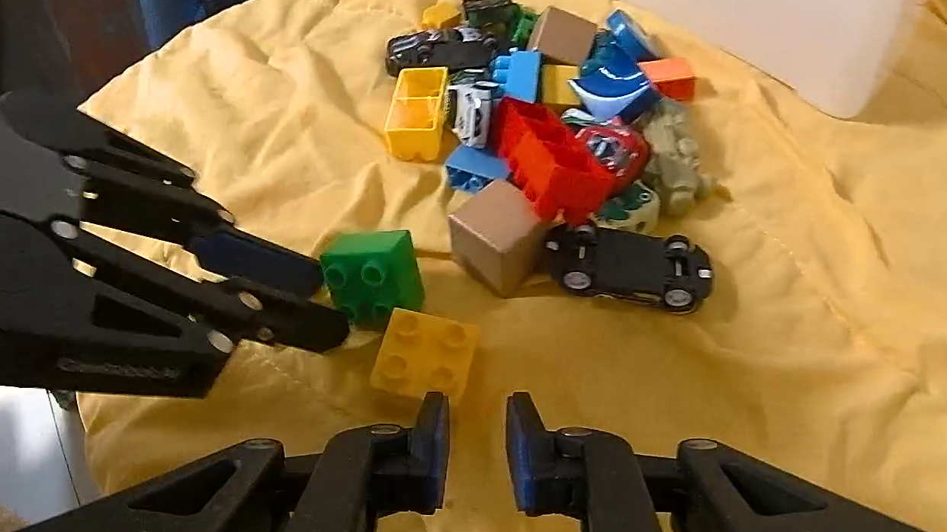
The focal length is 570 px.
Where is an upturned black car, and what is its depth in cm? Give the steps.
Pixel: (627, 269)
Edge pixels: (546, 257), (713, 279)
Span in pixels = √((713 − 546)² + (279 − 257)²) = 168 px
Physical span ≈ 6.6 cm
Distance from the camera = focal length × physical span ÷ span in pixels = 570 × 6.6 ÷ 168 = 22.4 cm
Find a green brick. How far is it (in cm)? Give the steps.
Pixel: (370, 277)
Edge pixels: (327, 289), (418, 268)
Span in pixels = √((418 − 327)² + (289 − 268)²) = 93 px
Physical span ≈ 3.5 cm
Distance from the camera = focal length × physical span ÷ span in pixels = 570 × 3.5 ÷ 93 = 21.5 cm
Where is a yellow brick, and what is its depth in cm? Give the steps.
Pixel: (426, 350)
Edge pixels: (380, 346), (468, 368)
Span in pixels = √((468 − 380)² + (368 − 346)²) = 91 px
Physical span ≈ 3.1 cm
Distance from the camera = focal length × physical span ÷ span in pixels = 570 × 3.1 ÷ 91 = 19.4 cm
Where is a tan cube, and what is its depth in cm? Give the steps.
Pixel: (489, 237)
Edge pixels: (463, 201), (533, 271)
Span in pixels = √((533 − 463)² + (271 − 201)²) = 99 px
Physical span ≈ 3.9 cm
Distance from the camera = focal length × physical span ÷ span in pixels = 570 × 3.9 ÷ 99 = 22.5 cm
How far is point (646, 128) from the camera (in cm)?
25.3
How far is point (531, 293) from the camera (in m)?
0.22
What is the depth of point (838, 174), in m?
0.24
